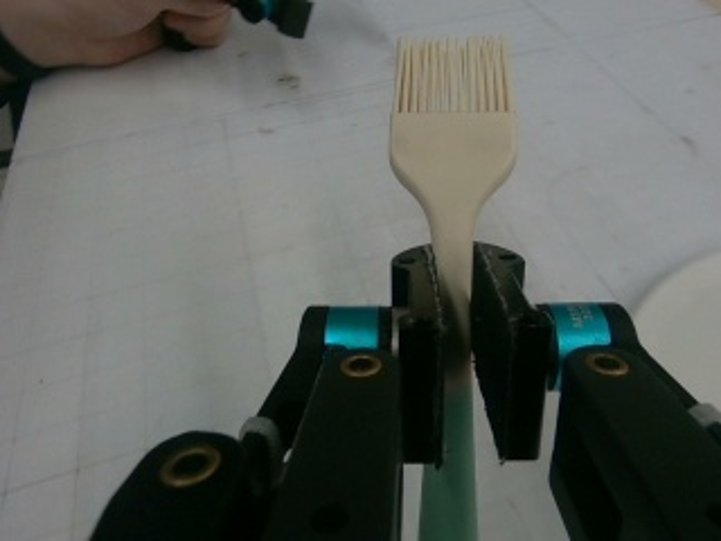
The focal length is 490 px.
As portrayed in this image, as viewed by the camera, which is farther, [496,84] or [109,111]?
[109,111]

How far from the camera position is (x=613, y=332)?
73 millimetres

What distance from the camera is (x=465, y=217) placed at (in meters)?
0.10

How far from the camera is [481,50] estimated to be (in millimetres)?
144

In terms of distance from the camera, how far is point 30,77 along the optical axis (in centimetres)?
36.5

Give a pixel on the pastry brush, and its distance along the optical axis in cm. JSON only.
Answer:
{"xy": [456, 145], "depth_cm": 11.7}

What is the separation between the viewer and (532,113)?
0.960 ft

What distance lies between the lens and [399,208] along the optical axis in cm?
25.2

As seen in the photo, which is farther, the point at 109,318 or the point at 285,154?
the point at 285,154

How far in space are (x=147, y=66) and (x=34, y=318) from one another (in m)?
0.21

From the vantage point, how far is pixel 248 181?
27.5cm

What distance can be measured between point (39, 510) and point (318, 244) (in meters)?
0.15

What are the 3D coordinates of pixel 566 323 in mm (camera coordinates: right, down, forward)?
(32, 8, 74)

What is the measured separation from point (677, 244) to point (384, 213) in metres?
0.14

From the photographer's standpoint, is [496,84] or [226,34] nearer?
[496,84]

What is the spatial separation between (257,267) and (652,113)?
249 millimetres

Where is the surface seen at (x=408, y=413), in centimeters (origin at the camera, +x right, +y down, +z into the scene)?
(0.8, 2.2, 7.6)

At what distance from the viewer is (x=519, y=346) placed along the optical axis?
0.232 ft
